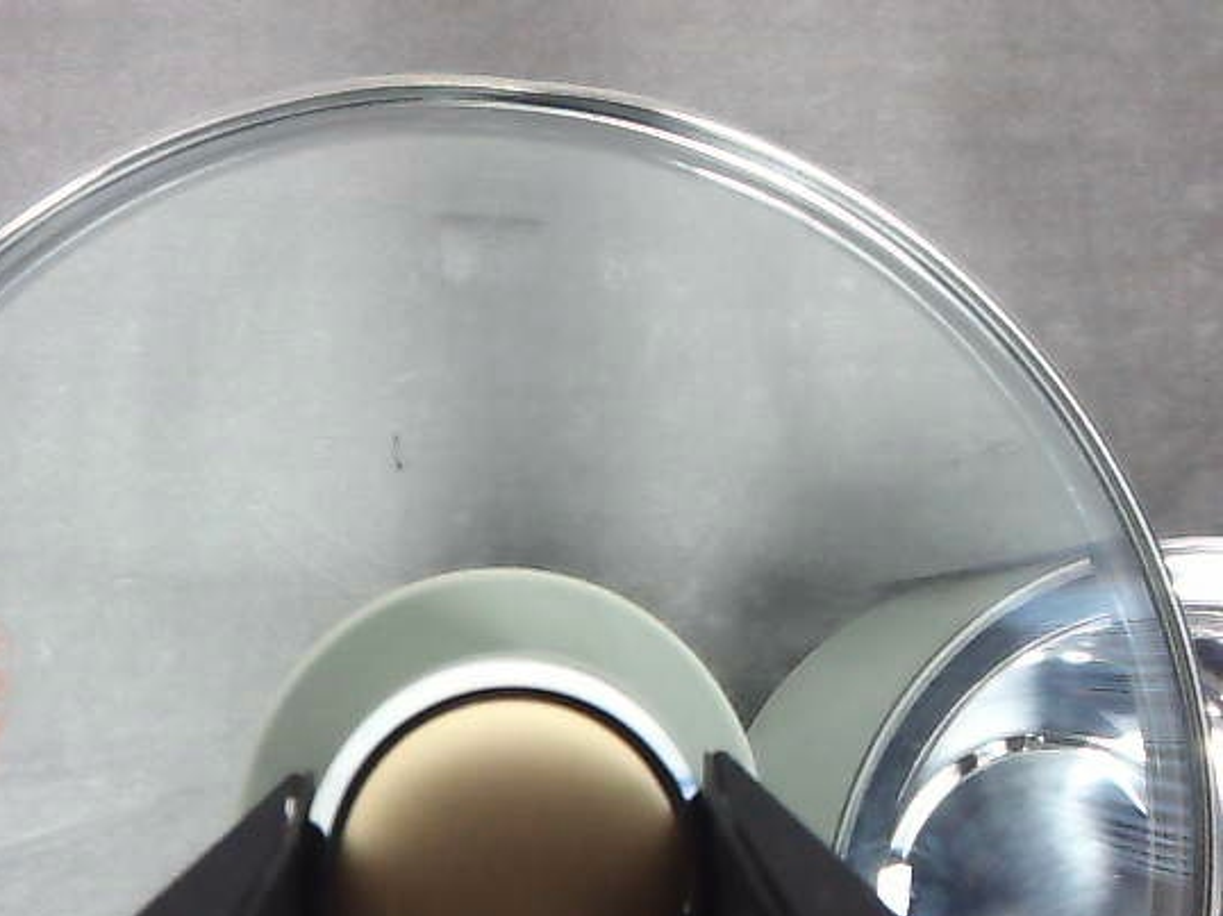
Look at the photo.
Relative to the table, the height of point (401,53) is 0 millimetres.
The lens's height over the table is 411 millimetres.
